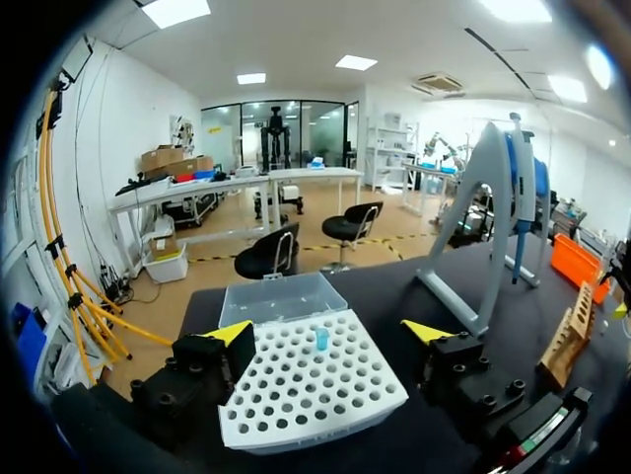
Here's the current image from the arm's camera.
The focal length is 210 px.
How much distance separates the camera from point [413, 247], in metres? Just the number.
2.1
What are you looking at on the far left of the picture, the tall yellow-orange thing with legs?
A tripod stand
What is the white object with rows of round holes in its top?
It is a pipette tip box.
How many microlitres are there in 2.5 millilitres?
There are 2,500 microlitres in 2.5 millilitres.
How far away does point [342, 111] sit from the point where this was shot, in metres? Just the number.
5.0
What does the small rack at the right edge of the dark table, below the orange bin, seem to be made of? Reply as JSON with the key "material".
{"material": "wood"}
